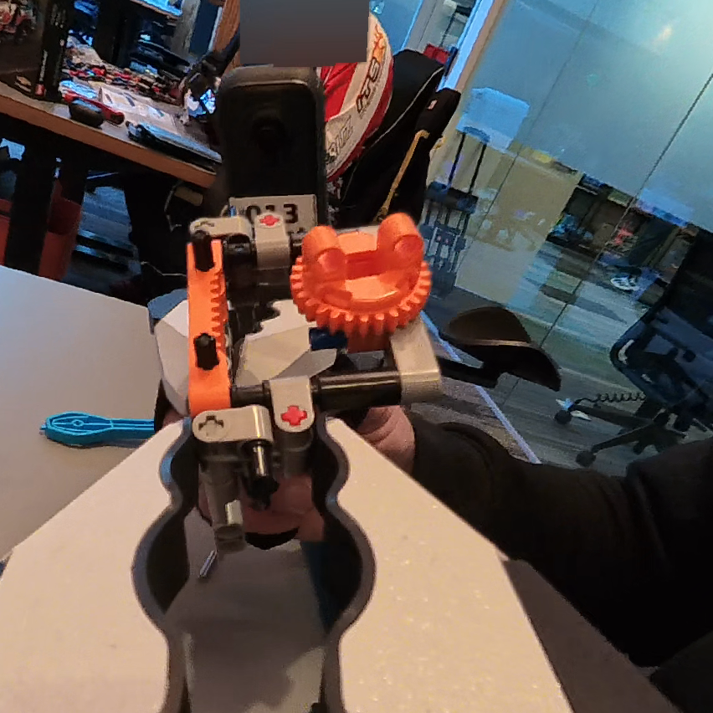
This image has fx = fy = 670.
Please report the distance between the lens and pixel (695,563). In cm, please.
Looks like 38.3cm.

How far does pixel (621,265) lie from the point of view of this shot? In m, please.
About 3.837m from the camera.

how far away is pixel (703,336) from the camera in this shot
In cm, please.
Around 292.9cm.

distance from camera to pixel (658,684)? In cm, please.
I'd say 32.8cm.

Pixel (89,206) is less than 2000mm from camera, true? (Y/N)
N

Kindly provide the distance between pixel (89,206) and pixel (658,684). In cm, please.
I get 335.9cm.

